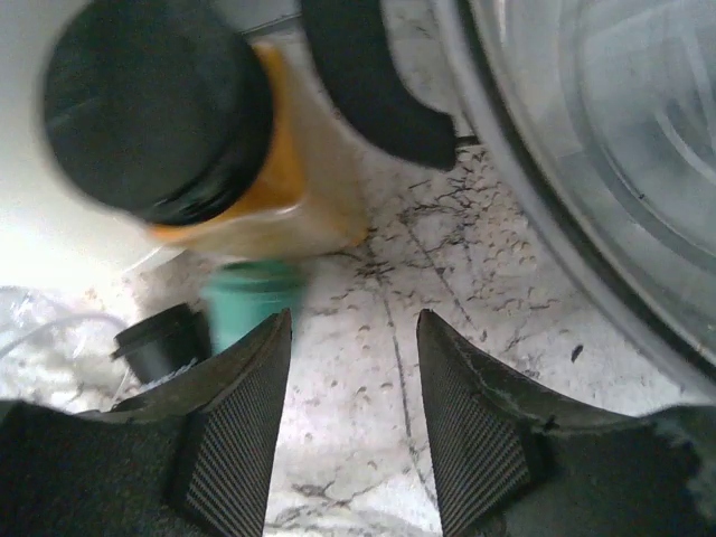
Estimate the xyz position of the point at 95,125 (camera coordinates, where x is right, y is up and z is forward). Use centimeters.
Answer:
(-4.7, 2.6, 7.7)

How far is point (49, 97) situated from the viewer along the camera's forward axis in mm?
79

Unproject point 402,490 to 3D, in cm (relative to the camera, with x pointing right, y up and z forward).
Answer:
(1.6, -8.5, 16.9)

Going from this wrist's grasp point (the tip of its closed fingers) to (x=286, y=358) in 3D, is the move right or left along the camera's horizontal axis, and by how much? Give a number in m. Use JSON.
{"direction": "left", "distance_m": 0.018}

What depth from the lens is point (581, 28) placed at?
0.498 ft

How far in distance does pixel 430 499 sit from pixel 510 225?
10.8 centimetres

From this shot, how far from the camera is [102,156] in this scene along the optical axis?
0.08m

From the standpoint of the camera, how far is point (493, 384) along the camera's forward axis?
86 mm

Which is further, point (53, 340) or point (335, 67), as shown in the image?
point (53, 340)

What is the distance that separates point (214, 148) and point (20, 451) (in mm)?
53

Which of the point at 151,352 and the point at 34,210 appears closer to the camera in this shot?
the point at 34,210

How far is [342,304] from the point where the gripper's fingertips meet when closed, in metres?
0.03

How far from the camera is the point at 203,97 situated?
7.4cm

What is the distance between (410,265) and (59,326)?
165 millimetres

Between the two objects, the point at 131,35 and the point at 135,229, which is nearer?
the point at 131,35

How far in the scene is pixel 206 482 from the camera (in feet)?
0.22

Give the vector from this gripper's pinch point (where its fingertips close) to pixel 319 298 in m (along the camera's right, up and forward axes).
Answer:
(-0.011, 0.007, 0.030)

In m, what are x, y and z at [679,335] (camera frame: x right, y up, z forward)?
(0.059, -0.012, 0.080)

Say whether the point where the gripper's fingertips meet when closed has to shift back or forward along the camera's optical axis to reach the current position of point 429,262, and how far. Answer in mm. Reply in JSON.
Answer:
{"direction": "forward", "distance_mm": 21}

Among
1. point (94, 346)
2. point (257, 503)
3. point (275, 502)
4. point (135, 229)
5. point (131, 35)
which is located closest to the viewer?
point (131, 35)

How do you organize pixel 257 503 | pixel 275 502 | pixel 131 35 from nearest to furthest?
pixel 131 35
pixel 257 503
pixel 275 502

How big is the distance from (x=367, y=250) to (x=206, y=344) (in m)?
0.07

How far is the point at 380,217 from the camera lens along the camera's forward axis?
174 mm

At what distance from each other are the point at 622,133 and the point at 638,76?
0.066 feet

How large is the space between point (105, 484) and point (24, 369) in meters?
0.21

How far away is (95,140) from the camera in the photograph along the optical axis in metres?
0.08

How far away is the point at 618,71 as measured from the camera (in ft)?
0.50
